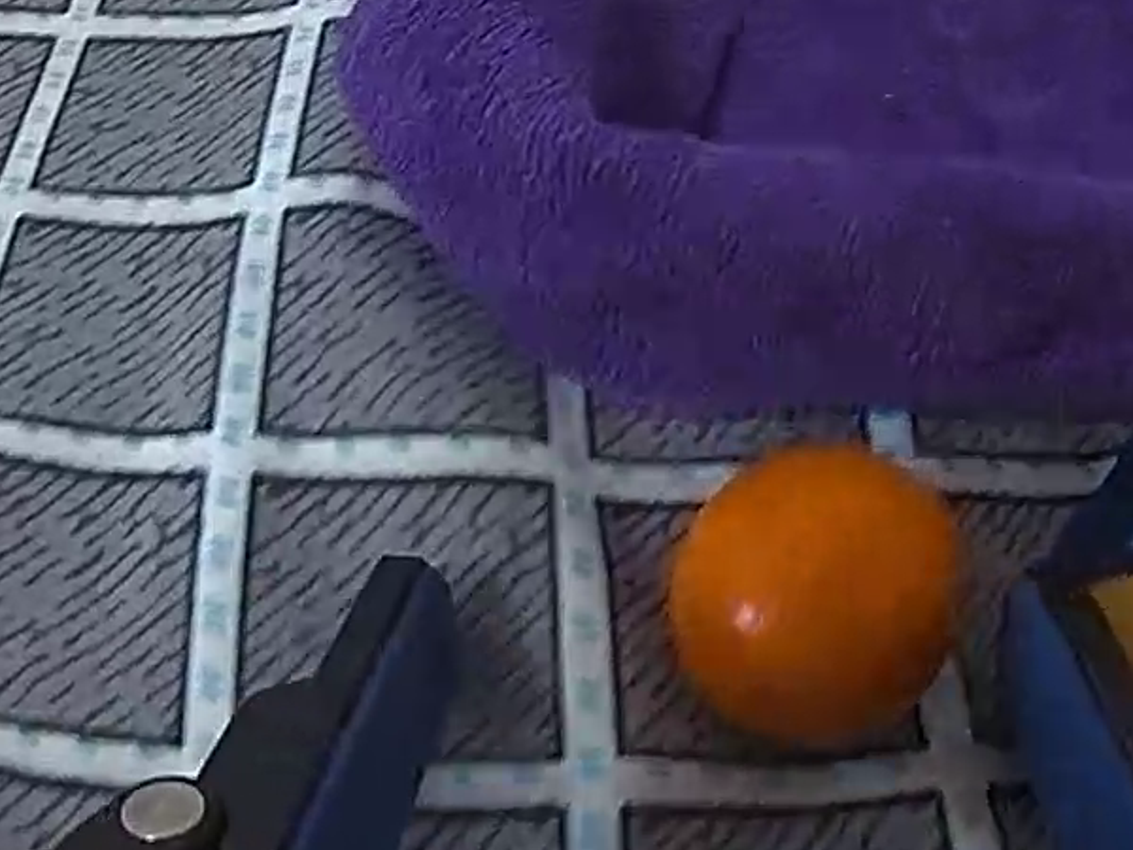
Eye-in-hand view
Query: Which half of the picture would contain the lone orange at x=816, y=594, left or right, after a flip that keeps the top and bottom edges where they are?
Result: Left
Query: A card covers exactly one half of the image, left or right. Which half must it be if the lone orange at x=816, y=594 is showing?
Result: Left
